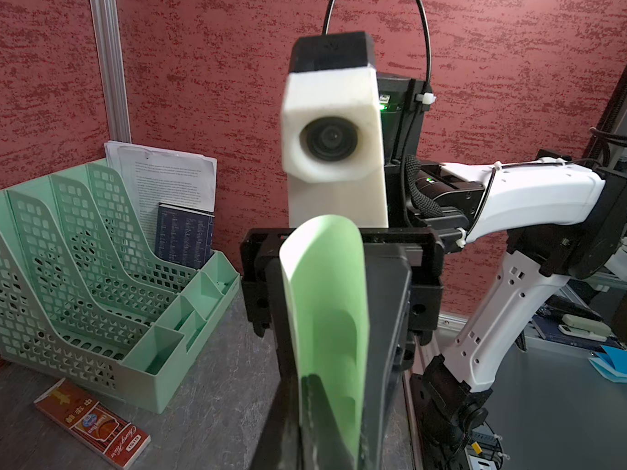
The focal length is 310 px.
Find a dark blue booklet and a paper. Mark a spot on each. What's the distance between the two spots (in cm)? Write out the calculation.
Dark blue booklet: pixel (186, 226), depth: about 71.2 cm
Paper: pixel (164, 175), depth: about 70.4 cm
Difference across the image: about 11.9 cm
Depth difference = 71.2 - 70.4 = 0.8 cm
Total distance = sqrt(difference across the image^2 + depth difference^2) = sqrt(11.9^2 + 0.8^2) = 11.9 cm
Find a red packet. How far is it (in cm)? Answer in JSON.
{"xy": [112, 436], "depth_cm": 45.7}
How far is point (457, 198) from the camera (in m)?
0.246
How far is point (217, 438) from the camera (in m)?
0.488
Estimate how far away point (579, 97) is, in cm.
57.9
